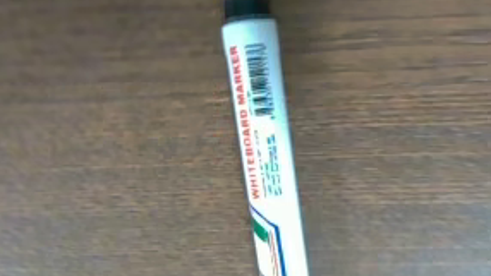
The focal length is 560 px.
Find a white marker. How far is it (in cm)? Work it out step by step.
Location: (251, 48)
Edges: (253, 223), (298, 217)
Apparent size = √((298 − 253)² + (223 − 217)²) = 45 px
True size ≈ 1.4 cm
Distance = focal length × true size ÷ apparent size = 560 × 1.4 ÷ 45 = 17.4 cm
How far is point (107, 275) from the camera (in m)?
0.19
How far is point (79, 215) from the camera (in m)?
0.19
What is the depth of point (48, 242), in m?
0.19
